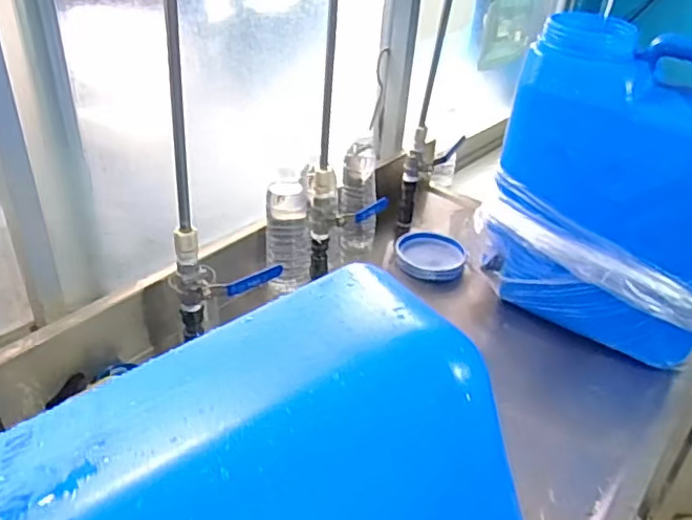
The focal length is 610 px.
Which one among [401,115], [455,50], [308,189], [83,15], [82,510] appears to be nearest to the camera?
[82,510]

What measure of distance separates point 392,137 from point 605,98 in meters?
0.548

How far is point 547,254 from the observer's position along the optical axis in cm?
83.7

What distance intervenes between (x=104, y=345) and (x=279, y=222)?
11.69 inches

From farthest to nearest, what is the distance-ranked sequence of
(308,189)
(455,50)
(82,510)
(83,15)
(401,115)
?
(455,50) → (401,115) → (308,189) → (83,15) → (82,510)

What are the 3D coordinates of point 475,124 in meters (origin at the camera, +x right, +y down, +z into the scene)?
(0.306, -0.321, 1.438)

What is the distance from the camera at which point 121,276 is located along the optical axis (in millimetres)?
880

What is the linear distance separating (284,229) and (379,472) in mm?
642

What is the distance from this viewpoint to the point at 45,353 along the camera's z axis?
71.6 centimetres

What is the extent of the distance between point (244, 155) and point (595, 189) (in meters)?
0.519

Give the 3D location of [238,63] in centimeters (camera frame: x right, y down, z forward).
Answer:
(-15.6, -28.6, 88.5)

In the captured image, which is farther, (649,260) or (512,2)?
(512,2)

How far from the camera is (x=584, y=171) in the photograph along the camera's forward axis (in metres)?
0.774

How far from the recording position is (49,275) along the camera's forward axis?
775 millimetres

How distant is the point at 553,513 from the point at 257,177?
0.645m

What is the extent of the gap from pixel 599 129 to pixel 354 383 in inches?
22.64

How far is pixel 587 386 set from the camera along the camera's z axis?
845 millimetres

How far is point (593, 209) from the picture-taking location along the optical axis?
78.2cm

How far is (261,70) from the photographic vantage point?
925 millimetres

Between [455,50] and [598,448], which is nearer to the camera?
[598,448]

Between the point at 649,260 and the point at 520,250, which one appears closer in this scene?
the point at 649,260

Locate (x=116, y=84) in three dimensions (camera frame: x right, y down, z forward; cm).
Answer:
(-28.6, -21.9, 75.9)

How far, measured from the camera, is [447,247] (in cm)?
106.2
